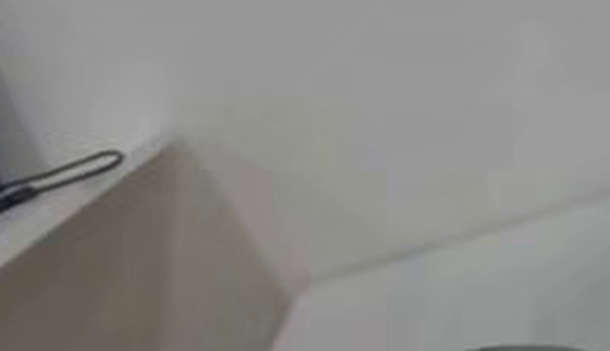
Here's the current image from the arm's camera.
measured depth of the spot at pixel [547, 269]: 628 millimetres
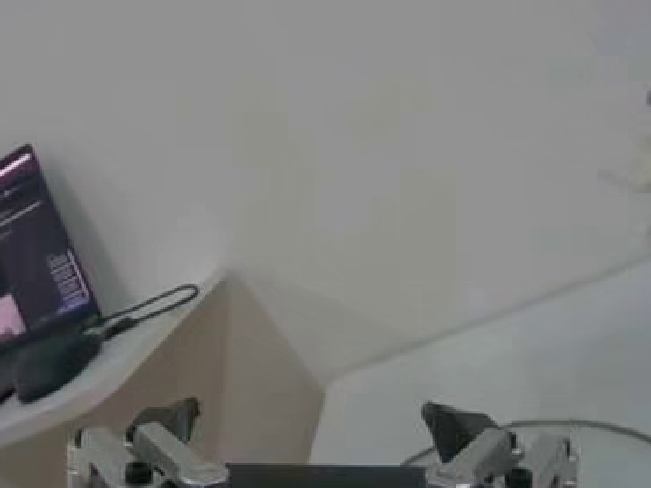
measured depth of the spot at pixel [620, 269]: 683 millimetres
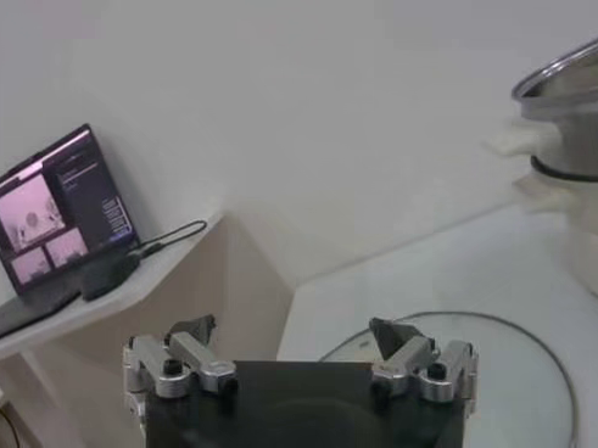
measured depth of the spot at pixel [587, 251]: 392 millimetres
